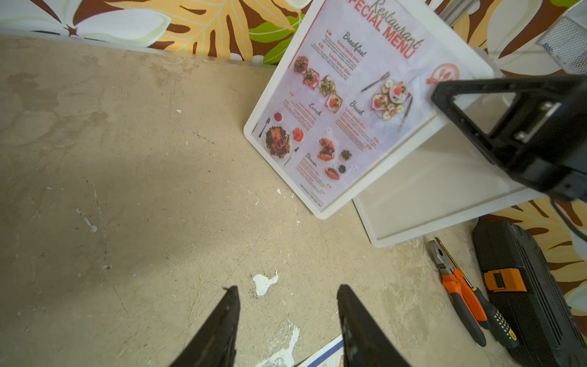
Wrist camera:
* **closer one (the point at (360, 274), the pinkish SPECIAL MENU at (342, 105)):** pinkish SPECIAL MENU at (342, 105)
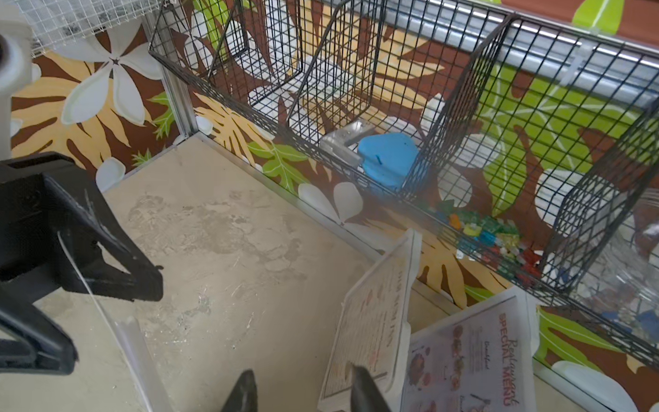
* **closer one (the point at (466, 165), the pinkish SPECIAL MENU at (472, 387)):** pinkish SPECIAL MENU at (472, 387)
